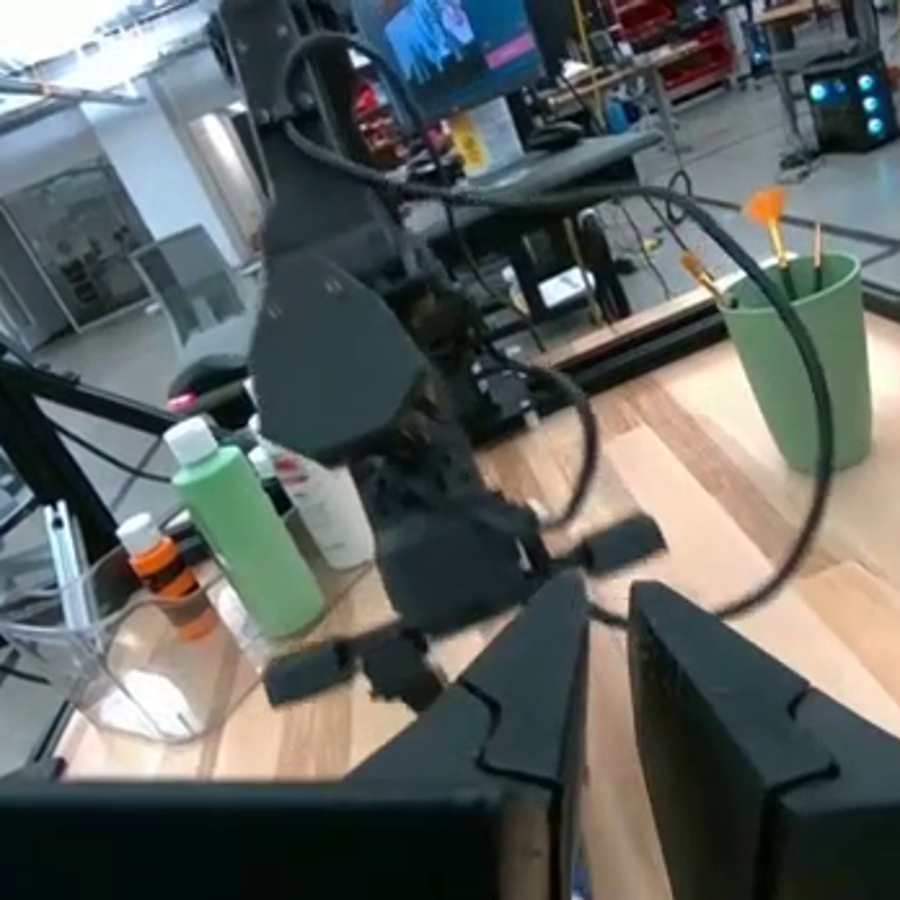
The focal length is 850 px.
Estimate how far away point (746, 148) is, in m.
5.10
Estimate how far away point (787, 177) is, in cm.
470.3
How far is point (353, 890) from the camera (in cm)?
3.6
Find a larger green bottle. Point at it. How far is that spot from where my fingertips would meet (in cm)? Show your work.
Where the fingertips would meet: at (617, 616), depth: about 10.9 cm
Larger green bottle: at (215, 482), depth: about 56.3 cm
Forward = object depth - fingertip depth = 56.3 - 10.9 = 45.4 cm
Right of the fingertips: about -22.4 cm
Down from the fingertips: about -1.2 cm
Straight-line distance = sqrt(forward^2 + right^2 + down^2) = sqrt(45.4^2 + (-22.4)^2 + (-1.2)^2) = 50.6 cm
